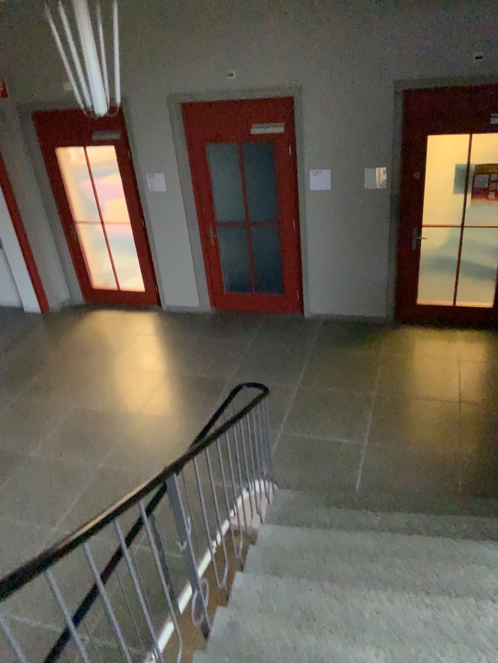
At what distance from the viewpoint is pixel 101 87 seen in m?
3.56

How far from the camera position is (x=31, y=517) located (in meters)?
4.32

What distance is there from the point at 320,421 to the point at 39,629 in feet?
8.68

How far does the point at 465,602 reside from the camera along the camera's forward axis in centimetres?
263

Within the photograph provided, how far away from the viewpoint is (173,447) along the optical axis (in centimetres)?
472

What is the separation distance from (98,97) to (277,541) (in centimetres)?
293

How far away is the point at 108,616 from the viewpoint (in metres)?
2.37

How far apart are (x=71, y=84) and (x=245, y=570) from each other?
3062 mm

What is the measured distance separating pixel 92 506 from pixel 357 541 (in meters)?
2.06

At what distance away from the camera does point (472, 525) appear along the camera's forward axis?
3606 millimetres

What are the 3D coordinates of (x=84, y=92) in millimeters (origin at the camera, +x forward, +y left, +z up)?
(3542, 1028, 1499)

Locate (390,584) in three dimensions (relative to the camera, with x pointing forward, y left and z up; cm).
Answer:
(280, -69, -124)

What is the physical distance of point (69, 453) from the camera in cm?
491

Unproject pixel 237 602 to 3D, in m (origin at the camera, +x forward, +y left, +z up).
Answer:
(2.64, 0.05, -1.26)

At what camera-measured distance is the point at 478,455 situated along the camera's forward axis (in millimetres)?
4404

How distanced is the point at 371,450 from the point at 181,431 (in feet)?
5.23

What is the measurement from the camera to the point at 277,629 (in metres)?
2.45

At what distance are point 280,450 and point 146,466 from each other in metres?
1.10
